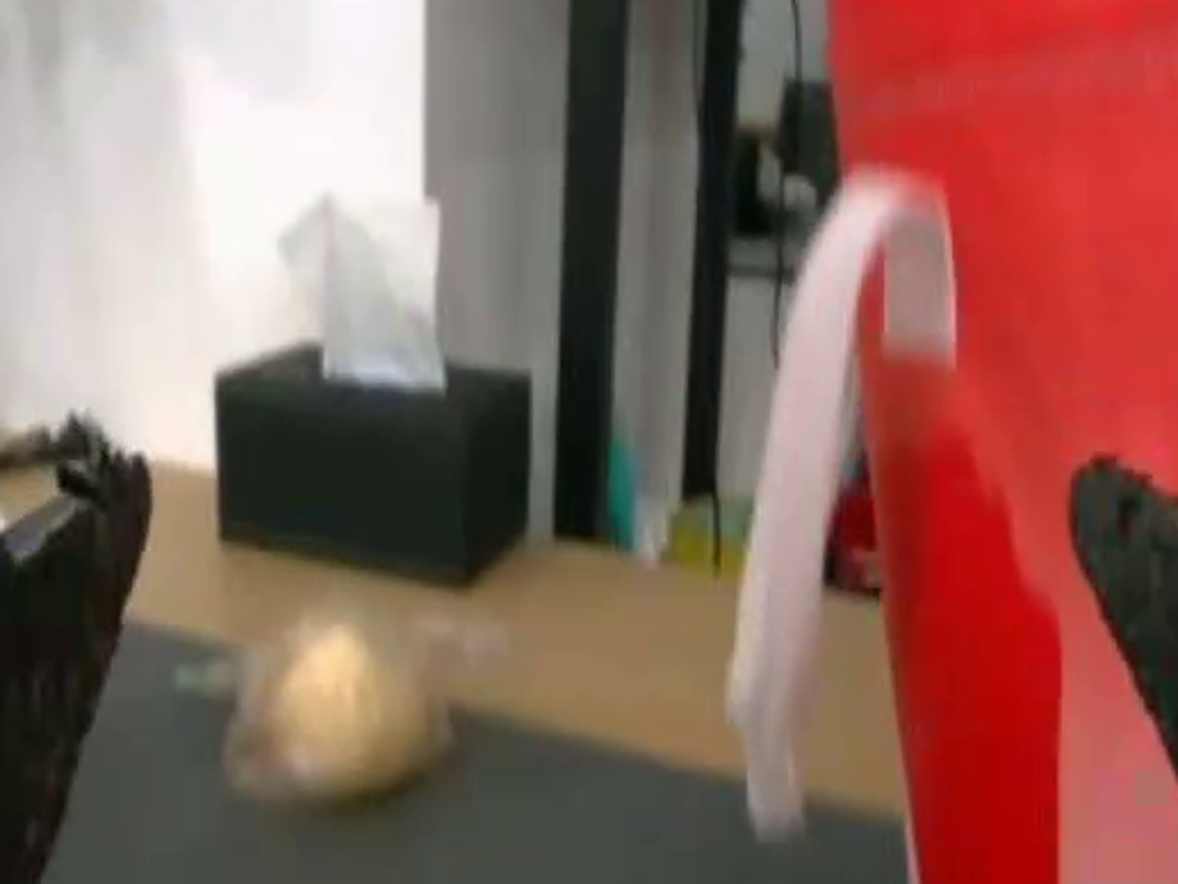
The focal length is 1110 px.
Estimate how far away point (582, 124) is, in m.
0.929
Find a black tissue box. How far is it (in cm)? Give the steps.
Pixel: (404, 481)
Opposite edges: (217, 441), (526, 484)
Size in the image = √((526 - 217)² + (484 - 441)²) = 312 px
Physical size ≈ 22.8 cm
Depth = focal length · physical size / size in the image = 1110 · 22.8 / 312 = 81.1 cm
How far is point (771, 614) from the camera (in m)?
0.260
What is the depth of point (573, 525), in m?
1.007
